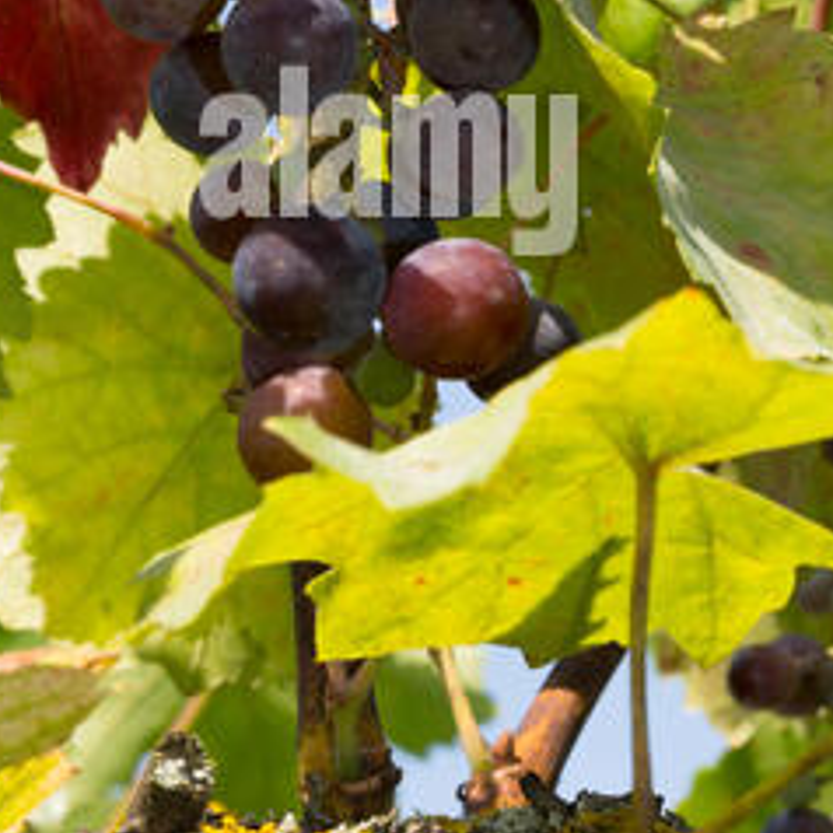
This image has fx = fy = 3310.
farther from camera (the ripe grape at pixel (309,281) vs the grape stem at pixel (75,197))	The grape stem
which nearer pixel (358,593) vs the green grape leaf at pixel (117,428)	Pixel (358,593)
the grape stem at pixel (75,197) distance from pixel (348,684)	0.080 meters
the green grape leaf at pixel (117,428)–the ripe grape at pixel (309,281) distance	0.120 meters
